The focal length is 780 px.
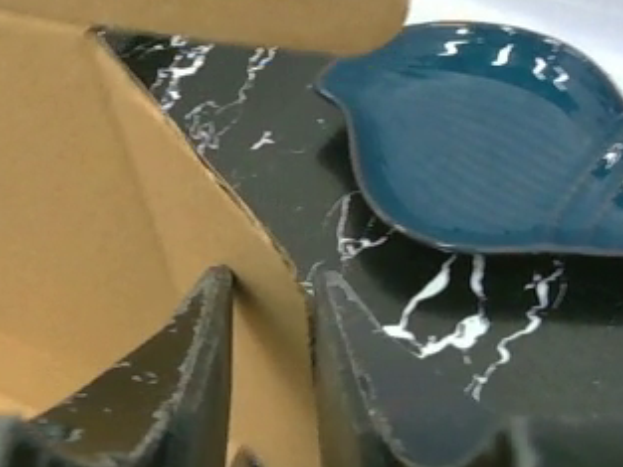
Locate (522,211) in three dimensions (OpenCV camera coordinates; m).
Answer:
(0.105, -0.011, 0.395)

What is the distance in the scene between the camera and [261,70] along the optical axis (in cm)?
48.0

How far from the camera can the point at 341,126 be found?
44.9 centimetres

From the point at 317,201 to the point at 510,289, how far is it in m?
0.108

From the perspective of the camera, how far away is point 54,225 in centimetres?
18.0

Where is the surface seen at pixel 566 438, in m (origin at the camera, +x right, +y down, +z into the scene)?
(0.011, 0.009, 0.034)

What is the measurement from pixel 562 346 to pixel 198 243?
0.255 m

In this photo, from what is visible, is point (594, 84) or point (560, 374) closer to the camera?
point (560, 374)

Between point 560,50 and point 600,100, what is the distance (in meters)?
0.038

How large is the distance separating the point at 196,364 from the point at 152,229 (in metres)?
0.065

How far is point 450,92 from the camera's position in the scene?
1.444 feet

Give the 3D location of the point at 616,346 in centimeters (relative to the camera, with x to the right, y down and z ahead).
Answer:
(13.7, 5.1, 35.9)

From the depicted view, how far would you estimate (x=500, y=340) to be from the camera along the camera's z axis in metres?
0.363

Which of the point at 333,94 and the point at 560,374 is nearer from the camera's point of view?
the point at 560,374

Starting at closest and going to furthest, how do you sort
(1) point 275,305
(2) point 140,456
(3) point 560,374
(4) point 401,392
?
(2) point 140,456
(4) point 401,392
(1) point 275,305
(3) point 560,374

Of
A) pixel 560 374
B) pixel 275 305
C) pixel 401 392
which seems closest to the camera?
pixel 401 392

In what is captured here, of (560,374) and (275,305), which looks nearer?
(275,305)

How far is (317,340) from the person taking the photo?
0.443 feet

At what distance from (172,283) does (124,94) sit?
0.186 feet

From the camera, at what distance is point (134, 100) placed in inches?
5.05

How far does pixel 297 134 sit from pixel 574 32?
18.3cm

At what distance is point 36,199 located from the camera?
0.172 meters

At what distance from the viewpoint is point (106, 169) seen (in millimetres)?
149
